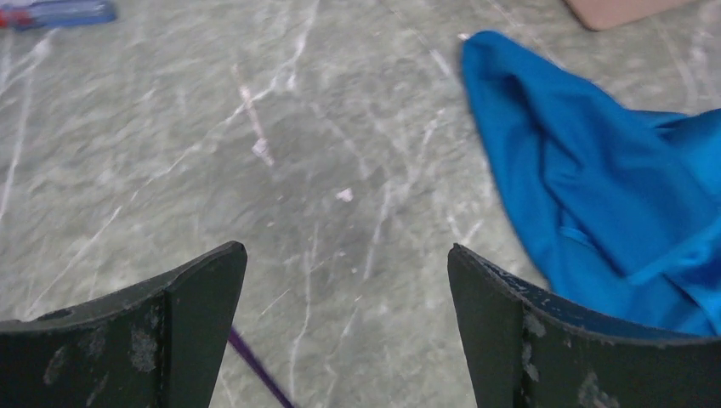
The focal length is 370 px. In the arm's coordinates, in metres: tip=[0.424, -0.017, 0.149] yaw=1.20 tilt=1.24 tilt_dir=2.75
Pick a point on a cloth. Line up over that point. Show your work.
Cloth: pixel (607, 170)
Spot straight below the gripper: (338, 291)
Error right in the image ≈ 0.211 m
Error up in the image ≈ 0.095 m
Image right, in the arm's axes = (cos(yaw), sin(yaw)) = (cos(1.20), sin(1.20)) = (0.362, 0.932)
Image up, in the arm's axes = (-sin(yaw), cos(yaw)) = (-0.932, 0.362)
Move = error right × image right + error up × image up = 0.211 × (0.362, 0.932) + 0.095 × (-0.932, 0.362) = (-0.012, 0.231) m
Target = tip + move = (0.424, -0.017) + (-0.012, 0.231) = (0.412, 0.214) m
Length of the move = √((-0.012)² + 0.231²) = 0.231 m
Already lined up (within 0.02 m)? 0.231 ≥ 0.02, so no
